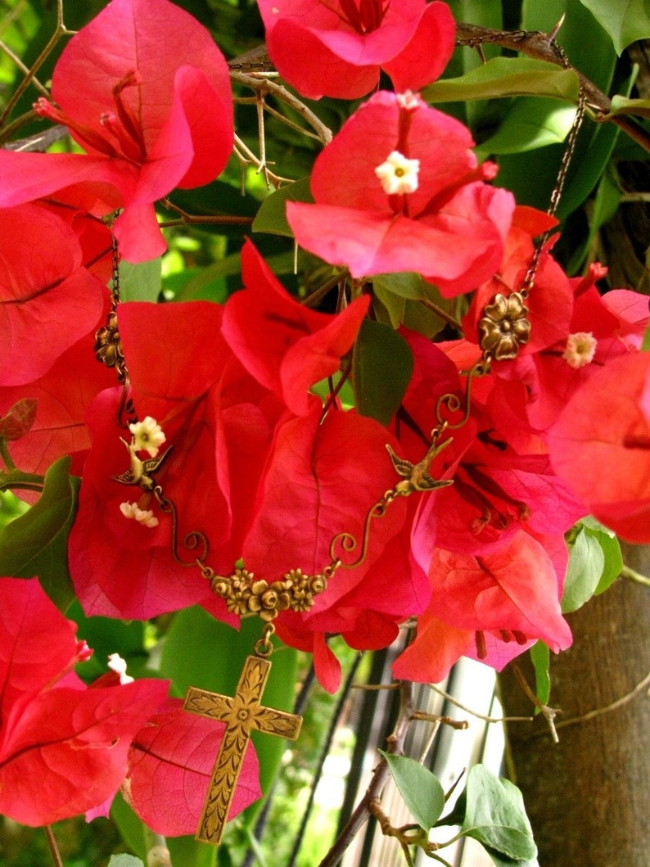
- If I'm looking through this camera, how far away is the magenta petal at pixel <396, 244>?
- That's 25.2 centimeters.
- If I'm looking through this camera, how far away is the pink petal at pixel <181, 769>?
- That's 32.0 centimeters.
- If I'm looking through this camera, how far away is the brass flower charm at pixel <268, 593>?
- That's 28.7 centimeters.
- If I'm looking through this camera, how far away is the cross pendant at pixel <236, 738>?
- That's 31.3 centimeters.
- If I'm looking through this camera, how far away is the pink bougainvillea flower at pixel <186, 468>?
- That's 29.8 centimeters.
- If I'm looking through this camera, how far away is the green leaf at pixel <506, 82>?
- That's 29.7 centimeters.
